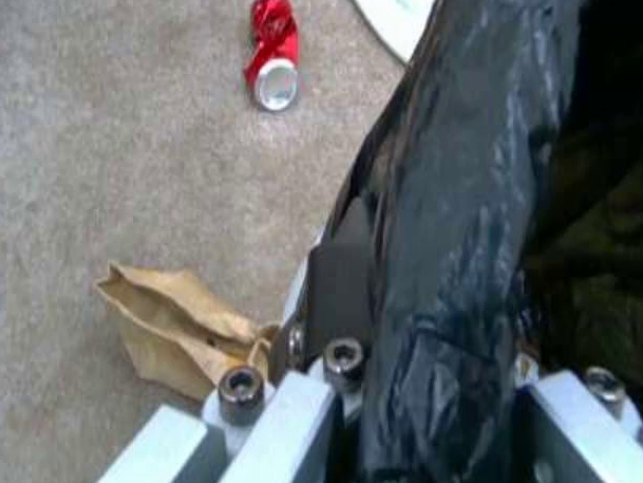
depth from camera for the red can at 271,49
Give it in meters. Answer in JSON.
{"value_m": 0.616}
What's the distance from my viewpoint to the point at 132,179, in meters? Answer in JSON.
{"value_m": 0.565}
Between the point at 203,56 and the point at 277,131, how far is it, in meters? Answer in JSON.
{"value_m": 0.125}
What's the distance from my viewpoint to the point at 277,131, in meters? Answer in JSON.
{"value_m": 0.615}
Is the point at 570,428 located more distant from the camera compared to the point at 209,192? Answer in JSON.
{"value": false}
